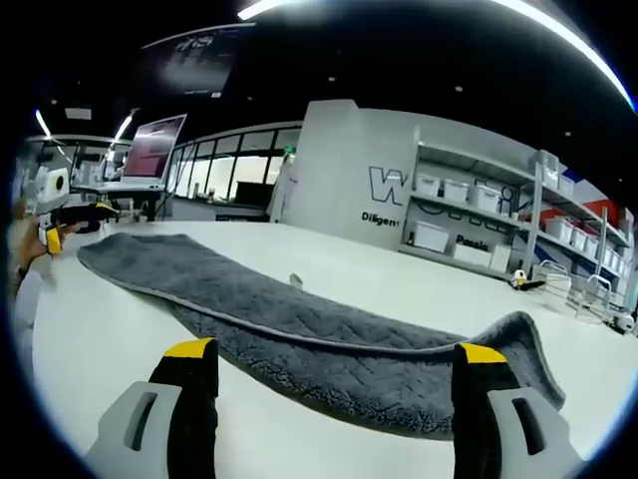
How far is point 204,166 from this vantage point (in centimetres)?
442.1

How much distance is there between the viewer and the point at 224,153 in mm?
4201

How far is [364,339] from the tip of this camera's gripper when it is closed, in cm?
8.5

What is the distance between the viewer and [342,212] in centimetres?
285.1

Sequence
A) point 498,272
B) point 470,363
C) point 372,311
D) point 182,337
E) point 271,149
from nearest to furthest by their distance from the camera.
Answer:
point 470,363, point 182,337, point 372,311, point 498,272, point 271,149

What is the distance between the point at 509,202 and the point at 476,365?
310.1 centimetres

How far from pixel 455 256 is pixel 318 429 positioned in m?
2.325

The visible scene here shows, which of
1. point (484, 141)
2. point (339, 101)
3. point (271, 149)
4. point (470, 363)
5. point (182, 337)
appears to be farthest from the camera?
point (271, 149)

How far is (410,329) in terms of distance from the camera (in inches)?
9.24

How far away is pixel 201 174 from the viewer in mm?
4459

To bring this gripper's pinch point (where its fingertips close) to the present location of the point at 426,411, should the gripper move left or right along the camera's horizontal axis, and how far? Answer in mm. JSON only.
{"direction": "right", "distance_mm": 56}

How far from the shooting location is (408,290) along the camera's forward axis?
0.418 metres

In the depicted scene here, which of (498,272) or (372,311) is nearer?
(372,311)

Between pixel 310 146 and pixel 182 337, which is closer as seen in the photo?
pixel 182 337

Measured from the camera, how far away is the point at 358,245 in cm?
94.3

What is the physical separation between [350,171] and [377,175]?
375 millimetres

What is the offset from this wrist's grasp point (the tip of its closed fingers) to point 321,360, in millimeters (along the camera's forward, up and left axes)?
(30, -37, 20)

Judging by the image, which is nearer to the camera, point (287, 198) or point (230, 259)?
point (230, 259)

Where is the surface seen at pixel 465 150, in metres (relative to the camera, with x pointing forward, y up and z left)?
(2.190, 1.317, -1.780)

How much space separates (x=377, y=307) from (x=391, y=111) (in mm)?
3133

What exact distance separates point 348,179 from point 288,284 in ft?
8.783

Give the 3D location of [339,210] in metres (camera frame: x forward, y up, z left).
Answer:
(2.846, 0.526, -0.105)

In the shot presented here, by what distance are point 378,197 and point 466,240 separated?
1297 mm

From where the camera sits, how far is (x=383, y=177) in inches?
103.99

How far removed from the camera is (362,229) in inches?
110.00

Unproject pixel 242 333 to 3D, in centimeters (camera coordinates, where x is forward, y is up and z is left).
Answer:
(16.7, -7.6, 8.0)

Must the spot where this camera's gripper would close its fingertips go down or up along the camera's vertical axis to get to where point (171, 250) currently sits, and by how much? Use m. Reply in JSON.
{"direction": "up", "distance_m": 0.051}
